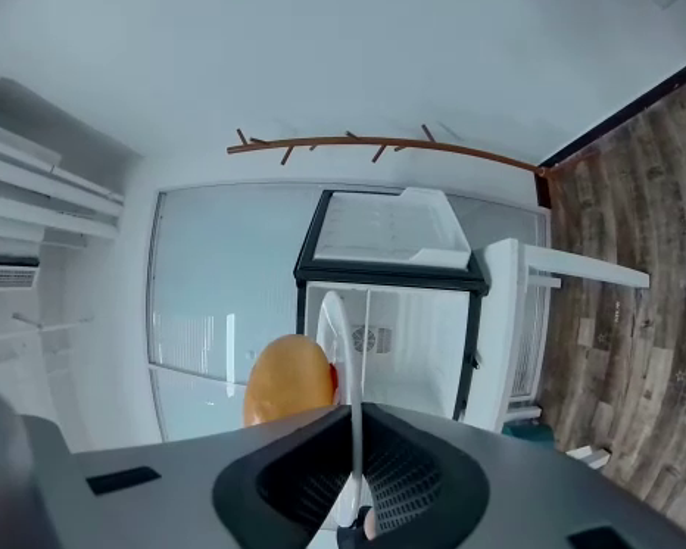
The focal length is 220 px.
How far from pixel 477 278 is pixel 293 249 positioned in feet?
2.74

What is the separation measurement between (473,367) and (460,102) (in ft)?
3.33

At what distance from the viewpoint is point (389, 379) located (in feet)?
2.35

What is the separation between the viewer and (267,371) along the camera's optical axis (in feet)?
0.41

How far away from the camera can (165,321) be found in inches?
43.59

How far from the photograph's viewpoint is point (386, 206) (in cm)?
69.3

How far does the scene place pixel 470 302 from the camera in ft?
1.66

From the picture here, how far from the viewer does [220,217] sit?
3.648 ft

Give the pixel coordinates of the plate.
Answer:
[348, 362]

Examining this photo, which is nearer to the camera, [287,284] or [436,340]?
[436,340]

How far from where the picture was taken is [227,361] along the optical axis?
107.4 cm

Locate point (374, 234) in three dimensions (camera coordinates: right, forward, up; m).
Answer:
(0.085, 0.595, 0.108)

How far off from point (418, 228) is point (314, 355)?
0.56 metres

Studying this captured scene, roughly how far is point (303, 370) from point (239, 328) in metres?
1.10

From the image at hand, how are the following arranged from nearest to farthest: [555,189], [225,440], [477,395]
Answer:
[225,440] < [477,395] < [555,189]

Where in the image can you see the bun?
(287, 381)

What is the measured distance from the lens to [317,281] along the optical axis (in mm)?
535

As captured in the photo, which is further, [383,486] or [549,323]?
[549,323]

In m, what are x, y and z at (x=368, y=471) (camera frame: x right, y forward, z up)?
(0.011, 0.086, -0.098)
